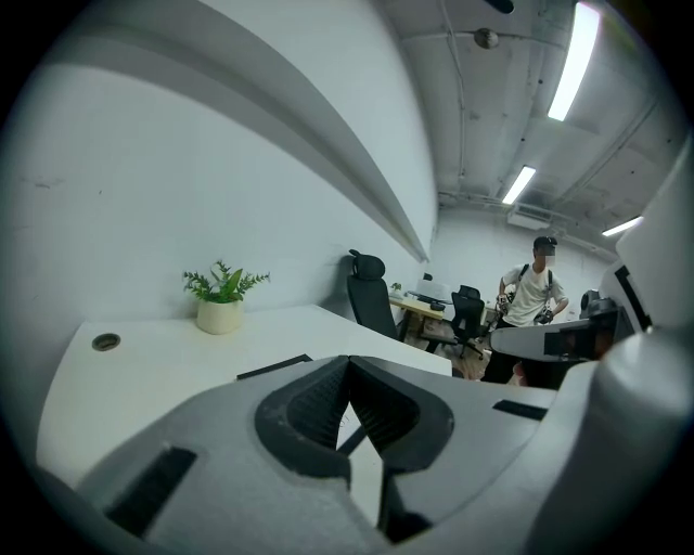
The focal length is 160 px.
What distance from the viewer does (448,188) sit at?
3128mm

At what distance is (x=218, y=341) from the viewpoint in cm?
30.3

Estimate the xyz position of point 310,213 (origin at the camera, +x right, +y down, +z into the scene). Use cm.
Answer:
(-15.4, -26.8, 66.1)

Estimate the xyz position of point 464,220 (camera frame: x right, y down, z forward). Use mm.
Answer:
(3163, -1492, 3731)

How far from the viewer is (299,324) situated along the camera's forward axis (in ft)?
1.689

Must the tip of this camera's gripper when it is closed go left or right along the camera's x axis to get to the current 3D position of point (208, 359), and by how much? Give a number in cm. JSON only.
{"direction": "left", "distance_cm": 27.6}

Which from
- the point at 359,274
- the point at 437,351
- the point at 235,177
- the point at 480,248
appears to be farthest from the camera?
the point at 480,248

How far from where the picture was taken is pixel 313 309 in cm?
69.7

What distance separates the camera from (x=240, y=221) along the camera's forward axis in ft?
1.416

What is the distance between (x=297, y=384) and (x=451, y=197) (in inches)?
185.41

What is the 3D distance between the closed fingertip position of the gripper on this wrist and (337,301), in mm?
883

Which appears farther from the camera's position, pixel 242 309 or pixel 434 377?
pixel 242 309

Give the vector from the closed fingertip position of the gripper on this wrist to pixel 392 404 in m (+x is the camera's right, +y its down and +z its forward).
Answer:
(0.012, 0.004, -0.049)

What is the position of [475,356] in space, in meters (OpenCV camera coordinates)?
(2.114, 1.323, 2.130)

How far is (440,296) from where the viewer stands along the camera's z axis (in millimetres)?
2384

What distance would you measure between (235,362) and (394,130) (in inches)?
52.49

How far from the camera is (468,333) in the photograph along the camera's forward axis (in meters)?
2.040

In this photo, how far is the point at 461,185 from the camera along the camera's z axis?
119.21 inches

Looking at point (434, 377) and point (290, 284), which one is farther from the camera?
point (290, 284)

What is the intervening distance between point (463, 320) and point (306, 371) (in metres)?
2.776

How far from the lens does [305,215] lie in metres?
0.641

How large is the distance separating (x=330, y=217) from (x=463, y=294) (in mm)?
2278

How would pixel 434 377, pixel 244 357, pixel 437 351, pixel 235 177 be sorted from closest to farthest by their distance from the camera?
pixel 434 377, pixel 244 357, pixel 235 177, pixel 437 351

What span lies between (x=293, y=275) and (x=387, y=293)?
0.722 meters

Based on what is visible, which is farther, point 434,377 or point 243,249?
point 243,249

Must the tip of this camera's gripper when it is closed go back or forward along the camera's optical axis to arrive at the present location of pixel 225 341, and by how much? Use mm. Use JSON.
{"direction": "forward", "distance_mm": 202}

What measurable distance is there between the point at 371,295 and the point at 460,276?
401.9 cm
